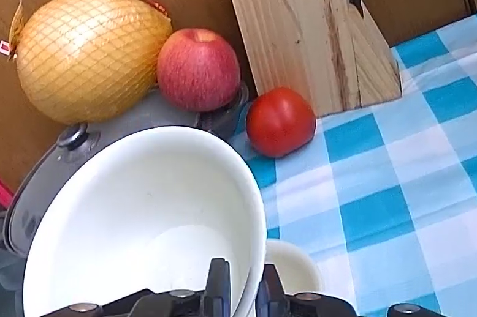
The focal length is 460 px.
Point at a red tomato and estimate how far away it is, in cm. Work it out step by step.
Location: (280, 120)
Opposite edges: (247, 137), (310, 107)
Size in pixels = sqrt((310 - 247)^2 + (137 - 107)^2) = 70 px
Physical size: about 6.9 cm
Depth = focal length * physical size / size in pixels = 460 * 6.9 / 70 = 45.3 cm
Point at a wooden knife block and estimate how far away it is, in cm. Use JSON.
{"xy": [306, 18], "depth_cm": 41.8}
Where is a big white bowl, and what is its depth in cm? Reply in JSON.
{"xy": [141, 214], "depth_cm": 18.8}
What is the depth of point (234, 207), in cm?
16.1
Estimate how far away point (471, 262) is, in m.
0.283
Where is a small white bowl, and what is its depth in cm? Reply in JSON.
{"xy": [294, 269], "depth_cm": 32.7}
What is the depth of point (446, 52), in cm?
46.9
